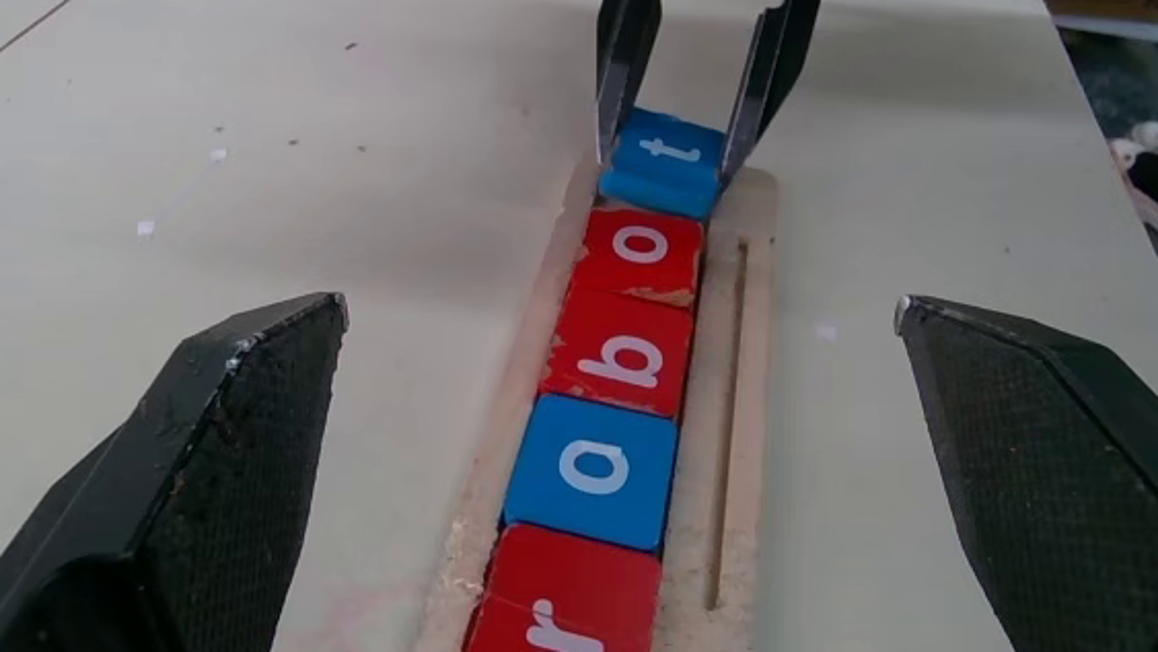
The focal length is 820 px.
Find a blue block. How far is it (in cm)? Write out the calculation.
Position in the image: (593, 476)
Opposite edges: (518, 456), (669, 486)
Span in the image = √((669 − 518)² + (486 − 456)²) = 154 px
Physical span ≈ 3.1 cm
Depth = focal length × physical span / span in the image = 820 × 3.1 / 154 = 16.5 cm
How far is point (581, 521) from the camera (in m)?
0.16
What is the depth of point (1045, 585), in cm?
7.3
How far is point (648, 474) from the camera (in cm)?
16.6
